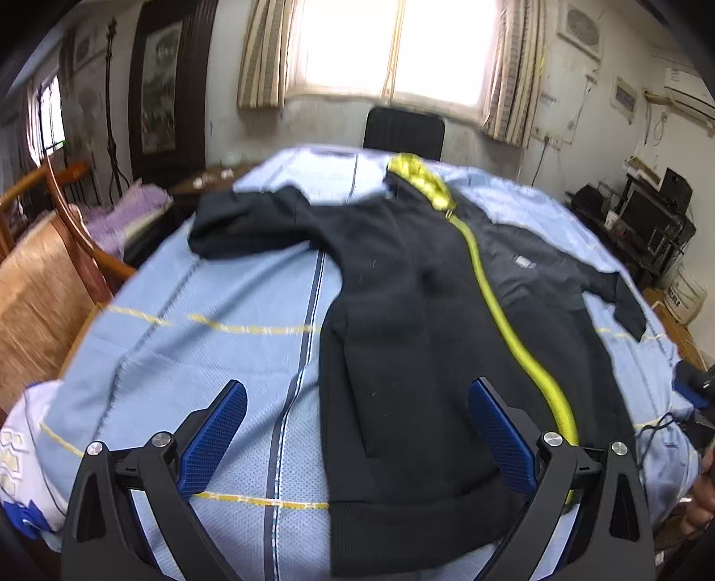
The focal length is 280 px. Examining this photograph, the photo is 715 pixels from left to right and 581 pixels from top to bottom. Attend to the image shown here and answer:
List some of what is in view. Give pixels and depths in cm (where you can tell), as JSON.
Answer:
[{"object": "black hooded jacket", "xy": [402, 313], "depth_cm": 25.4}, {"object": "black office chair", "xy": [402, 130], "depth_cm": 124.6}, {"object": "light blue cloth", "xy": [201, 358], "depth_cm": 19.9}, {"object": "wooden armchair", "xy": [40, 277]}]

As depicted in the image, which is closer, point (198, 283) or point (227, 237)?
point (198, 283)

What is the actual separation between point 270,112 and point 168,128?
66.6 centimetres

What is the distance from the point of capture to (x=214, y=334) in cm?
21.9

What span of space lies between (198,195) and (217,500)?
1.396m

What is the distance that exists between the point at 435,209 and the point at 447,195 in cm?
7.7

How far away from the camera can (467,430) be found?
0.549 ft

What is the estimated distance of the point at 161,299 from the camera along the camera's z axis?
0.776ft

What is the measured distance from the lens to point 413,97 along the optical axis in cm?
114.7

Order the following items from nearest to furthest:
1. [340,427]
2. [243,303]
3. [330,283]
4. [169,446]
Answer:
[169,446] < [340,427] < [243,303] < [330,283]

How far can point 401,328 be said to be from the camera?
241mm

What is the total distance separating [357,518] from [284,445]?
6.8 cm

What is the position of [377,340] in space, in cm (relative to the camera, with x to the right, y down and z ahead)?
(1.5, 3.1, 22.5)

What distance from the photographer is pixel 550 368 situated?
19.3cm

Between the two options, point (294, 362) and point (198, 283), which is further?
point (198, 283)

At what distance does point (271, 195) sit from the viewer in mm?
346

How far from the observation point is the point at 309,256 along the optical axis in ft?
1.047

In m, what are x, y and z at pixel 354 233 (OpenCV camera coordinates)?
(-0.006, -0.092, 0.355)
